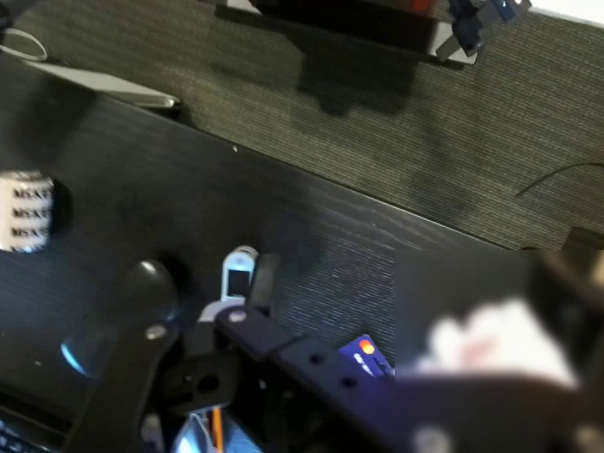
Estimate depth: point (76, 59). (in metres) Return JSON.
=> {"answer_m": 1.29}
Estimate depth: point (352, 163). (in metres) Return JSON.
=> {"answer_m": 1.25}
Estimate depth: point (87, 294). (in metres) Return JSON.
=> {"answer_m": 0.56}
